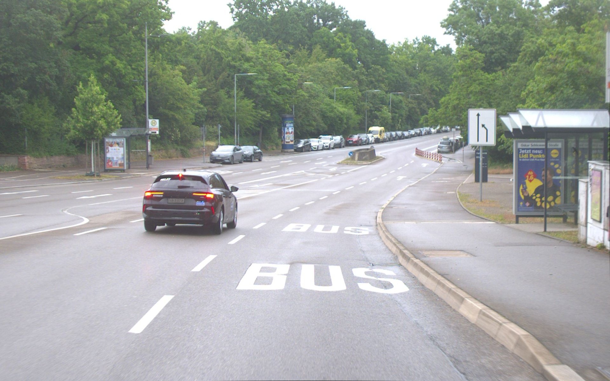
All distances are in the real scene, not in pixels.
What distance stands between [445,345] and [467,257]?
784 cm

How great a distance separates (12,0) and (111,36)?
29.5 ft

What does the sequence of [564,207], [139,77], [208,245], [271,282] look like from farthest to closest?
[139,77] → [564,207] → [208,245] → [271,282]

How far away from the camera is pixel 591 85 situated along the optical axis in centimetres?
3272

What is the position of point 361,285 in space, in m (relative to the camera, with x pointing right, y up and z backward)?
(0.77, -1.31, -14.43)

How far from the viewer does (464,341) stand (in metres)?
9.78

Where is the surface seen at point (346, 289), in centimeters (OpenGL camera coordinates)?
(55, -130, -1387)

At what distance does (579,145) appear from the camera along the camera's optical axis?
29.0 metres

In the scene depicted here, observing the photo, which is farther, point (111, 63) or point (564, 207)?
point (111, 63)

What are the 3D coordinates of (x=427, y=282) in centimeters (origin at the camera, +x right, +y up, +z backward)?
(172, -132, -1502)

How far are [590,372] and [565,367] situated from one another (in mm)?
185

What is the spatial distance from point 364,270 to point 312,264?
3.26 feet

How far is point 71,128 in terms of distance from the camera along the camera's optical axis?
7448cm

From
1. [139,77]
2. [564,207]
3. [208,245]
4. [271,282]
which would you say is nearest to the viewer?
[271,282]

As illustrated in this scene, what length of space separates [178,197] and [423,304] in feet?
37.8

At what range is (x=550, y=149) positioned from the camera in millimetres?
29045

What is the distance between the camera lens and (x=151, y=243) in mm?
20502

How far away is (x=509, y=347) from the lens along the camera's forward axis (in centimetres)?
924

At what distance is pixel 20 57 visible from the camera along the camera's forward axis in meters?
69.7

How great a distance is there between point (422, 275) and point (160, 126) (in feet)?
205

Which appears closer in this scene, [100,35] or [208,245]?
[208,245]

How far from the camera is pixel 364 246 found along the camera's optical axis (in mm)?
22519
